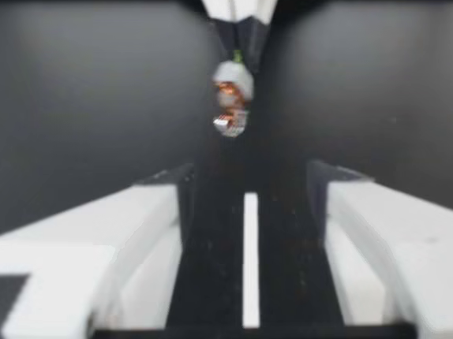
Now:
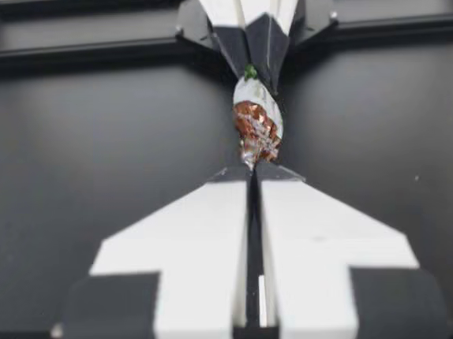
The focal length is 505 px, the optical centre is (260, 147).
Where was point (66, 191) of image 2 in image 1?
[63, 110]
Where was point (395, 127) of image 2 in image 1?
[379, 75]
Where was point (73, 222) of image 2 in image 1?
[69, 139]
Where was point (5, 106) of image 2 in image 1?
[2, 26]
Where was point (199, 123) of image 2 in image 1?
[193, 57]
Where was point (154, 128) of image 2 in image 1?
[149, 59]
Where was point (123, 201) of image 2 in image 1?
[117, 123]
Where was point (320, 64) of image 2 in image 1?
[314, 10]
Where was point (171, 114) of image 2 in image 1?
[166, 47]
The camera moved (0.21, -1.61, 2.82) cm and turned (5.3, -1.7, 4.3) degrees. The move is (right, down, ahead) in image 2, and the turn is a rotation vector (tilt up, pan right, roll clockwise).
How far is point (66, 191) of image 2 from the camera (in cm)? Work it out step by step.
Same point in image 1: (63, 110)
Lens distortion: small
Corrected for the turn = (63, 110) rotated by (-5.3, 1.7, -4.3) degrees = (80, 171)
Disparity in y = 171 - 191 = -20 px
Pixels from centre = 171 - 147 = 24 px
Depth = (focal length × move down - pixels from centre × move ahead) / disparity = (505 × (-1.61) - 24 × 2.82) / (-20) = (-813.05 - 67.68) / (-20) = -880.73 / (-20) = 44.0 cm
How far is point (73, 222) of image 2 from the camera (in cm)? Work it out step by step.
Same point in image 1: (69, 139)
Lens distortion: small
Corrected for the turn = (69, 139) rotated by (-5.3, 1.7, -4.3) degrees = (87, 199)
Disparity in y = 199 - 222 = -23 px
Pixels from centre = 199 - 147 = 52 px
Depth = (focal length × move down - pixels from centre × move ahead) / disparity = (505 × (-1.61) - 52 × 2.82) / (-23) = (-813.05 - 146.64) / (-23) = -959.69 / (-23) = 41.7 cm
